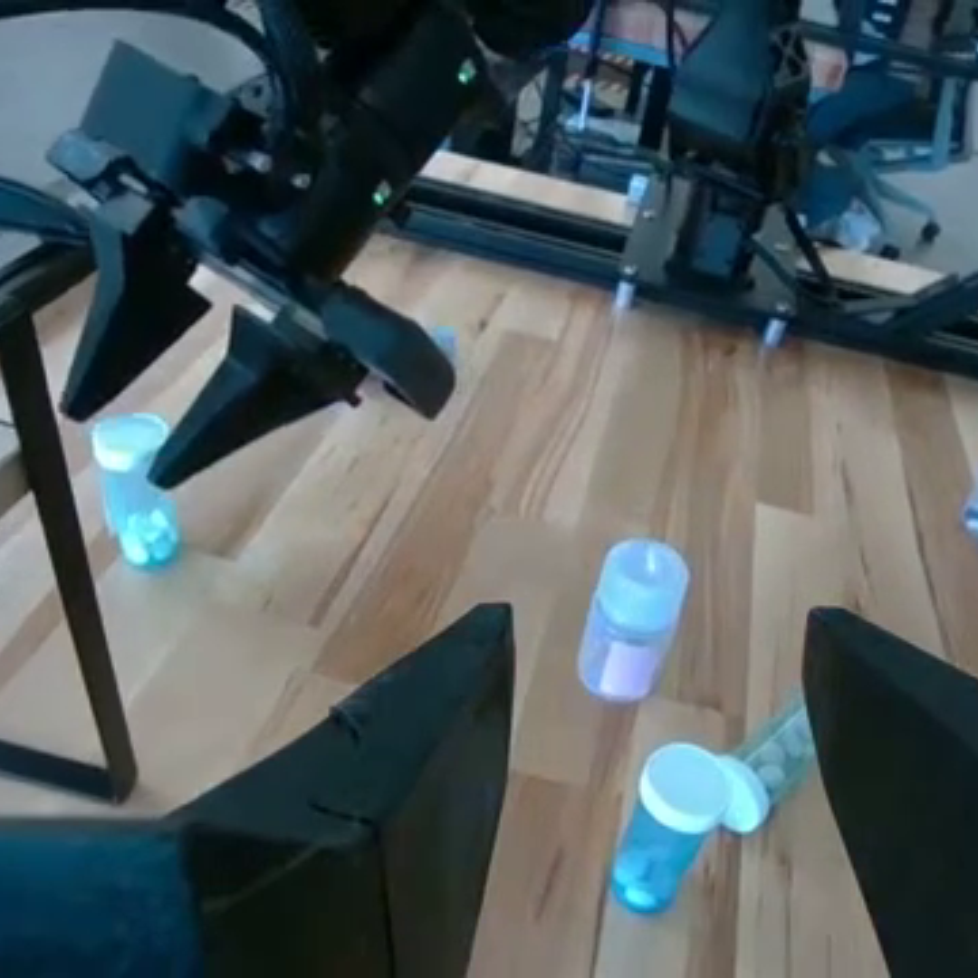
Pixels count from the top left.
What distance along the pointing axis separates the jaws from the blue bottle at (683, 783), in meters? Depth-wise, along the approach, the blue bottle at (683, 783) lies in front of the fingers by 0.116 meters.
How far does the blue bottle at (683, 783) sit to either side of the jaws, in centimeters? The side-to-side move that centers the gripper on the blue bottle at (683, 783) is 1.5 centimeters right.
